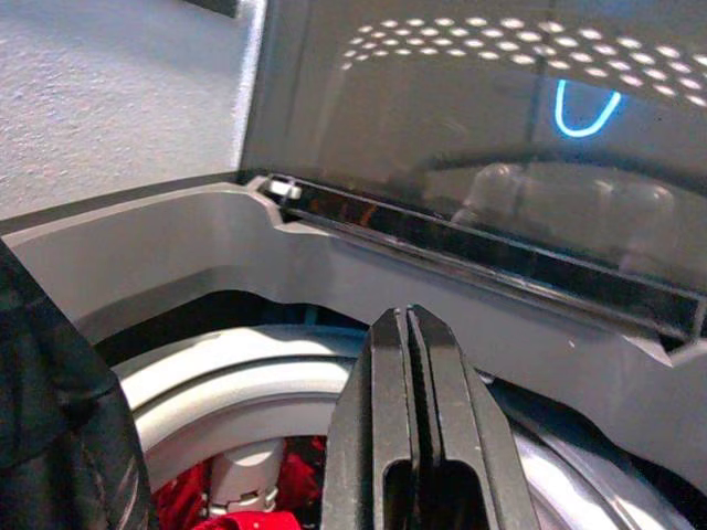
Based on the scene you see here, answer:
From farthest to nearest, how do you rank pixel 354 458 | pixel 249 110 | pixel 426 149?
pixel 249 110, pixel 426 149, pixel 354 458

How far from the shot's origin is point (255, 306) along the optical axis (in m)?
0.406

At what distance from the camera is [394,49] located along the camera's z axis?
34.1 centimetres

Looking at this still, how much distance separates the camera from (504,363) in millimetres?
320

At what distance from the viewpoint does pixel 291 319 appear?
41.2cm

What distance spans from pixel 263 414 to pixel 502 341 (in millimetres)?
226

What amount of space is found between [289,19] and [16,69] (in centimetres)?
22.3

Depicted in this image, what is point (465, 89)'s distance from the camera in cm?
32.7

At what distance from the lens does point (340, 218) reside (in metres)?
0.368

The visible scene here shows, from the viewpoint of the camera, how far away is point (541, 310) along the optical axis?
0.297 meters

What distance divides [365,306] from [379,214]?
0.246ft

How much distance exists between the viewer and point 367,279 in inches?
13.86

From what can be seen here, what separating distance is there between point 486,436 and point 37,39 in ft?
1.488

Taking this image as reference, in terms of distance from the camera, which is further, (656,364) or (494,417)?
(656,364)

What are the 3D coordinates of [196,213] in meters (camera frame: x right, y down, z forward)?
(-0.126, -0.036, 0.348)

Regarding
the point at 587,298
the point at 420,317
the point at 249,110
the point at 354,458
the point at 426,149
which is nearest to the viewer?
the point at 354,458

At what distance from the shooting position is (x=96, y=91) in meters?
0.413

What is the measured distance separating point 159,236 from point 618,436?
13.32 inches

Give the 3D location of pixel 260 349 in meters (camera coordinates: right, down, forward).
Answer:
(-0.086, 0.079, 0.393)

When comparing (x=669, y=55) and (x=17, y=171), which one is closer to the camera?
(x=669, y=55)

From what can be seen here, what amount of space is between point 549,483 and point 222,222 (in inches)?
12.72

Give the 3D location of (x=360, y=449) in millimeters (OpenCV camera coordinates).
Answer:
(1, 30, 69)

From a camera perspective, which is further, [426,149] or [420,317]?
[426,149]
